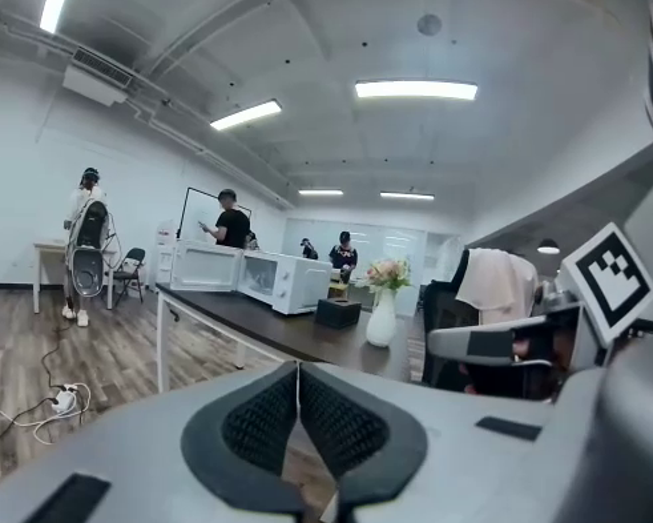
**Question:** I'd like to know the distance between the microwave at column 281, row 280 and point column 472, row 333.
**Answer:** About 0.77 meters.

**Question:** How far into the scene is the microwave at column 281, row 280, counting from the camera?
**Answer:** About 0.85 meters.

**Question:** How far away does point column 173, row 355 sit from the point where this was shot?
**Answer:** About 1.37 meters.

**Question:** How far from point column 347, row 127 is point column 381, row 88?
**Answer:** About 2.23 meters.

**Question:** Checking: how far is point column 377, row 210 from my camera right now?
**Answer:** About 5.82 meters.

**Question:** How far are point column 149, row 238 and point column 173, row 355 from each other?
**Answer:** About 2.66 meters.

